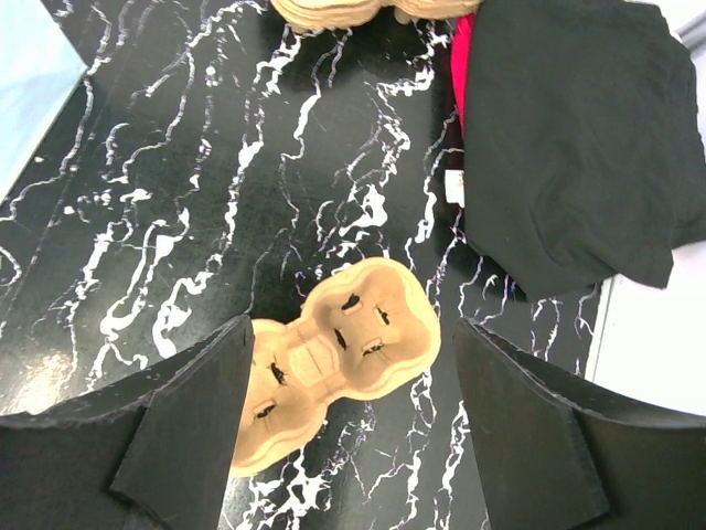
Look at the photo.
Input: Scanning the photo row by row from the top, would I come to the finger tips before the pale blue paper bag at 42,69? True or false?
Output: False.
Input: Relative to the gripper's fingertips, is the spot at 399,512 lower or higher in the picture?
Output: In the picture, the spot at 399,512 appears lower than the gripper's fingertips.
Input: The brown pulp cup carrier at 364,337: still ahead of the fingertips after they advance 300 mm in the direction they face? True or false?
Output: false
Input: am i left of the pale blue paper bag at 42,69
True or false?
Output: false
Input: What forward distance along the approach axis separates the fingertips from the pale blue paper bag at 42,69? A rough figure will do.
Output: Still 24 cm.
